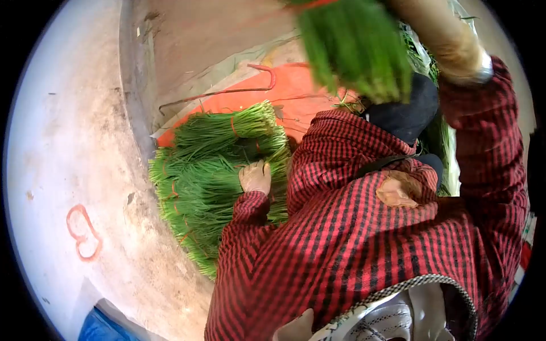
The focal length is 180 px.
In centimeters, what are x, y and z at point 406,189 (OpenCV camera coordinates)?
(19.6, 2.4, 20.5)

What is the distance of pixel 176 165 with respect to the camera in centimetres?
66.0

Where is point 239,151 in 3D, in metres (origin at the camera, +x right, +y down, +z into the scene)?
(-0.141, -0.085, 0.673)

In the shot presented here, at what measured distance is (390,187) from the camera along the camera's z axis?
20.3 cm

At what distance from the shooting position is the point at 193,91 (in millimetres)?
745

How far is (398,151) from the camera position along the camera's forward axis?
0.284 metres

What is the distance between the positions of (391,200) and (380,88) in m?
0.126

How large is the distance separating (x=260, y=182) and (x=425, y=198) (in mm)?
447

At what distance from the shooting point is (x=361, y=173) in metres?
0.286

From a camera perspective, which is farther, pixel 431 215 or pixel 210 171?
pixel 210 171

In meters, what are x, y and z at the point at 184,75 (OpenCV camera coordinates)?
(-0.482, -0.515, 0.726)

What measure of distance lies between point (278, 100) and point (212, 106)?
1.015 ft

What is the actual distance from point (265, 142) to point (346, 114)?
0.377 m

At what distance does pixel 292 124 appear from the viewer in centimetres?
70.3

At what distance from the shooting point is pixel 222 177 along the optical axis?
602 mm

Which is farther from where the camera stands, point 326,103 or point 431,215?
point 326,103

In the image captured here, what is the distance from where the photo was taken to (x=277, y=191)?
1.959ft

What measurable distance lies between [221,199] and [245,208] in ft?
0.619

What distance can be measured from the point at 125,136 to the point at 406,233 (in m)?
1.094

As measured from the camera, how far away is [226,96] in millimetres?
709
